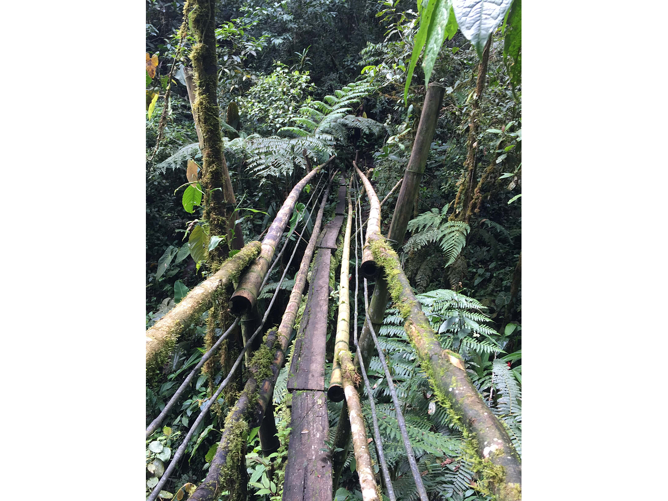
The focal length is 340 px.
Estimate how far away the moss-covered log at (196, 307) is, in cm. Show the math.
Endpoints: (259, 241), (146, 374)
Physical span ~ 45.4 cm
Span in pixels = sqrt((259 - 146)**2 + (374 - 241)**2) = 175 px
Distance from the camera = focal length * physical span / span in pixels = 340 * 45.4 / 175 = 88.2 cm
